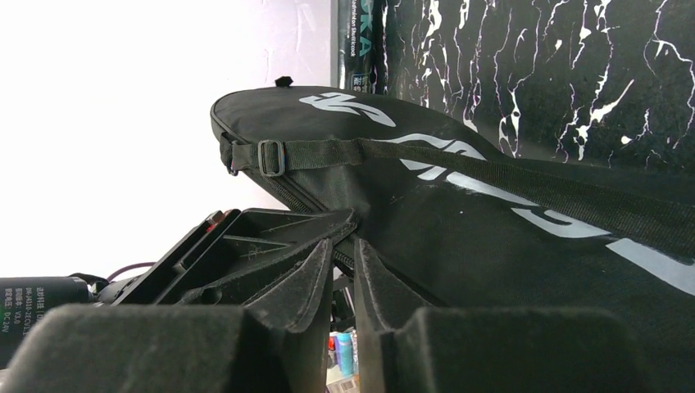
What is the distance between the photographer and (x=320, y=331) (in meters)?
0.086

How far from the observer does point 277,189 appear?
209mm

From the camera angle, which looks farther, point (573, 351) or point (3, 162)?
point (3, 162)

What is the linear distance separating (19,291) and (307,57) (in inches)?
22.70

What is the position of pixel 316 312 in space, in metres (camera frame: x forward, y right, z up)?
(0.080, -0.007, -0.025)

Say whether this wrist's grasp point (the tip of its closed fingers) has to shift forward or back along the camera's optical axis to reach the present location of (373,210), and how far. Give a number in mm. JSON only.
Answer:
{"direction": "forward", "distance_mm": 35}

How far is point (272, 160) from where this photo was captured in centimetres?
19.2

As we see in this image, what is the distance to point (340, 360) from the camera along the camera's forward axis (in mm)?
936

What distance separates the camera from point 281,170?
194mm

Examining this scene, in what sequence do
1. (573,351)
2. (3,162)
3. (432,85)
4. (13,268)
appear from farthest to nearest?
(13,268) → (3,162) → (432,85) → (573,351)

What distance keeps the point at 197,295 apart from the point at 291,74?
0.571 m

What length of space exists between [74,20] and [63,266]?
1.403ft

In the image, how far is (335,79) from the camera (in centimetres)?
58.6

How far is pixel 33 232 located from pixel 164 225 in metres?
0.205

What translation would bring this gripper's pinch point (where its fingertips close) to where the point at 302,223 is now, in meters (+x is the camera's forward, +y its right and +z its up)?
(0.047, -0.023, 0.007)

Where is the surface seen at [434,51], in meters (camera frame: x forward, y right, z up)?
(0.417, 0.103, 0.176)

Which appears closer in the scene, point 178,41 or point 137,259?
point 178,41

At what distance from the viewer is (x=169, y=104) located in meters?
0.610

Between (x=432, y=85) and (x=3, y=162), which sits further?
(x=3, y=162)

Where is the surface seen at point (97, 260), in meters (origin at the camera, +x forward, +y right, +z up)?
(0.665, -0.475, -0.115)

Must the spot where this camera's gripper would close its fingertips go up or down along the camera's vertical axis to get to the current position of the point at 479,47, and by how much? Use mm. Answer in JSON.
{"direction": "up", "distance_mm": 172}

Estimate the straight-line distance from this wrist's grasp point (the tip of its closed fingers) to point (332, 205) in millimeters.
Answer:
46

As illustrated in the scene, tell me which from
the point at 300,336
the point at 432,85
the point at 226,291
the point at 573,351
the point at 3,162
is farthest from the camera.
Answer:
the point at 3,162

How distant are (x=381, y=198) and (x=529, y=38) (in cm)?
22.1

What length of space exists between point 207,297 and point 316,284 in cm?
9.7

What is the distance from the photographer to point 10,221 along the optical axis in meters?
0.590

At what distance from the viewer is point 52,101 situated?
55.1 cm
